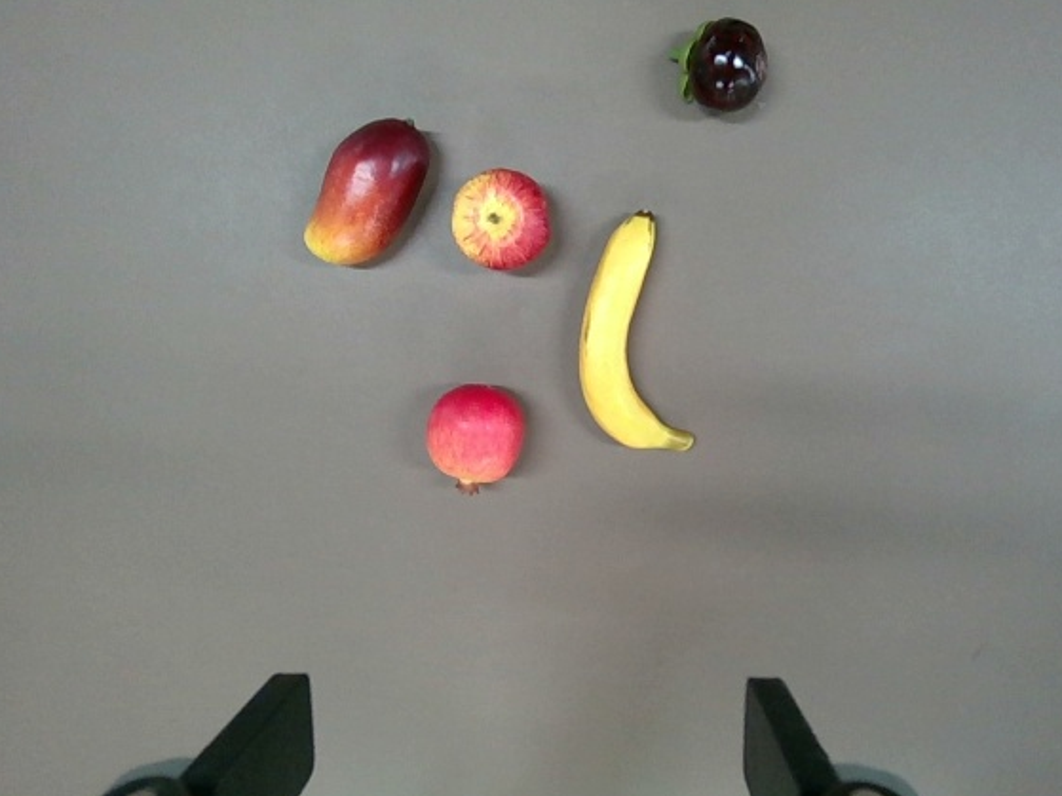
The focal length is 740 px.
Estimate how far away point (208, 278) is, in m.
0.607
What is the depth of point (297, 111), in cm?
57.8
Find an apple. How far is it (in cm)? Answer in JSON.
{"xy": [498, 221], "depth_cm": 53.0}
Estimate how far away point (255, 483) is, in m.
0.642
